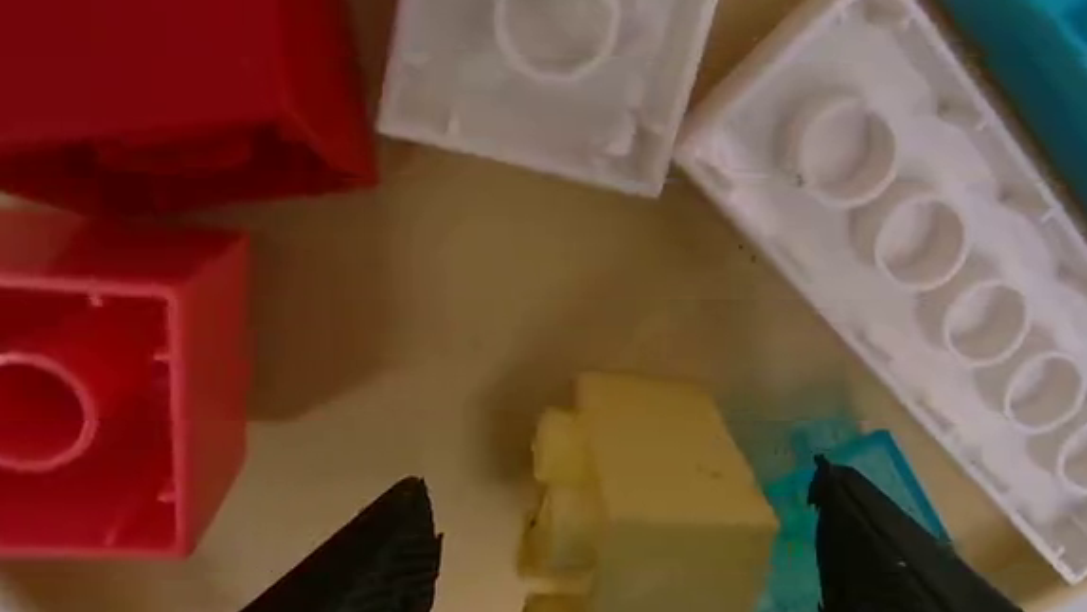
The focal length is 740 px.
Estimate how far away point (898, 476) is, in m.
0.10
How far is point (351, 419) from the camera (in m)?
0.10
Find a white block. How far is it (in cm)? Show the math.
Location: (853, 148)
Edges: (864, 358), (1053, 197)
Apparent size = sqrt((1053 - 864)^2 + (358 - 197)^2) = 248 px
True size ≈ 3.0 cm
Distance from the camera = focal length * true size / apparent size = 740 * 3.0 / 248 = 9.0 cm
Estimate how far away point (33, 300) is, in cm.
7.7
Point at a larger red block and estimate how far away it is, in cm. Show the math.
Location: (124, 319)
Edges: (124, 224), (124, 556)
Apparent size = 556 - 224 = 332 px
True size ≈ 3.6 cm
Distance from the camera = focal length * true size / apparent size = 740 * 3.6 / 332 = 8.0 cm
